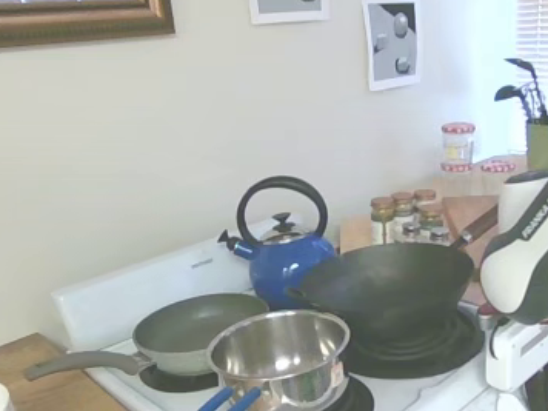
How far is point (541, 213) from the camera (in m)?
0.564
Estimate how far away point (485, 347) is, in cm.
74.5
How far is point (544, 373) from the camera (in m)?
0.805
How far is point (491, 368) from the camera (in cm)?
74.3
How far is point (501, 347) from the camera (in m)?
0.728
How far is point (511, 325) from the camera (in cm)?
74.6
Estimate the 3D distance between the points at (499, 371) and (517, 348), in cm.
3.6
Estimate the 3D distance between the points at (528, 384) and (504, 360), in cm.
11.5
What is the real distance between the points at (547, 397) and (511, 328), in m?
0.149
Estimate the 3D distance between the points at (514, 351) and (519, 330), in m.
0.027
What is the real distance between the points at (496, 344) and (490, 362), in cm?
2.8
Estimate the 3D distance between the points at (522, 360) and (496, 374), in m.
0.039
